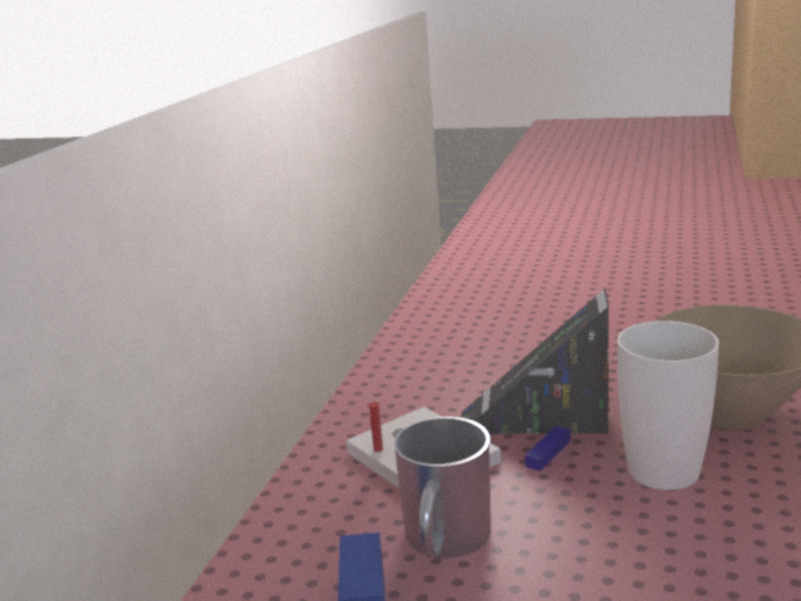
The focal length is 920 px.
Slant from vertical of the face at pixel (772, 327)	24 degrees
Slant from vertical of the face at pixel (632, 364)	1 degree
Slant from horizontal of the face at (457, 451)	89 degrees
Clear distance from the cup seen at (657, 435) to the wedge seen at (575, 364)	3.8 centimeters
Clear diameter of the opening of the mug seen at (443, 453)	7.4 centimeters
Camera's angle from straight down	68 degrees
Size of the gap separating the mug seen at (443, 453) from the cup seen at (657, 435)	13.3 centimeters
